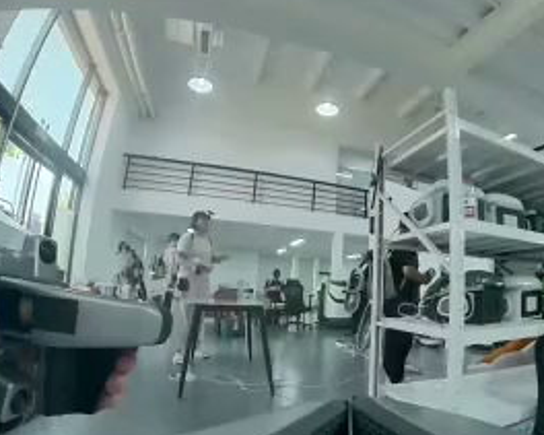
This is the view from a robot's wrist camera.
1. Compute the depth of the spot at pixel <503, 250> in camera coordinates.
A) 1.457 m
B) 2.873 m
A
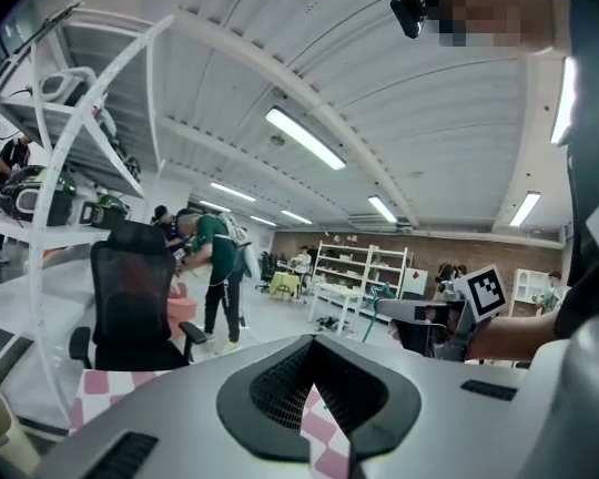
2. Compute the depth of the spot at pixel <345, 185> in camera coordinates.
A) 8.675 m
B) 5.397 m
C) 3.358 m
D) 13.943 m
C
